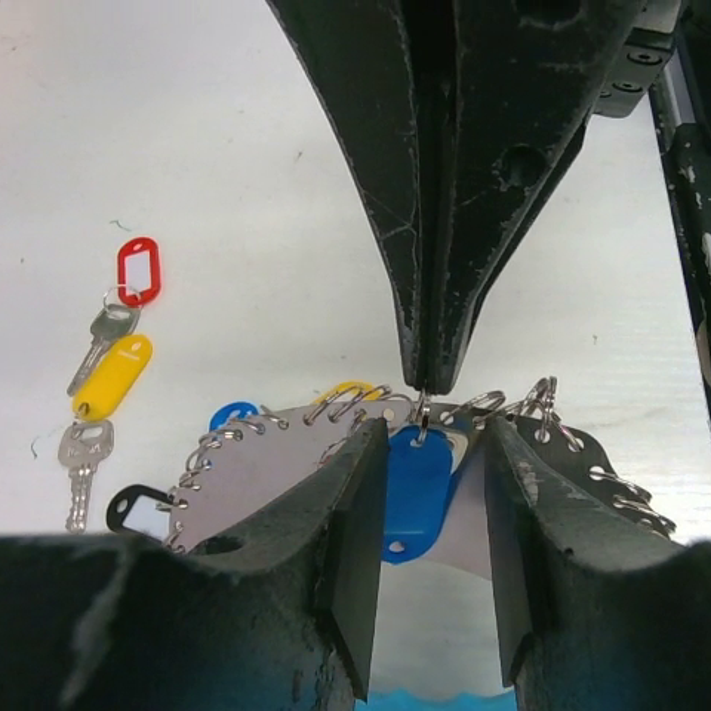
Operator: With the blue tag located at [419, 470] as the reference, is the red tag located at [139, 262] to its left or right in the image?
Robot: left
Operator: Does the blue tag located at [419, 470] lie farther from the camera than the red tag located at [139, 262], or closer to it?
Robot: closer
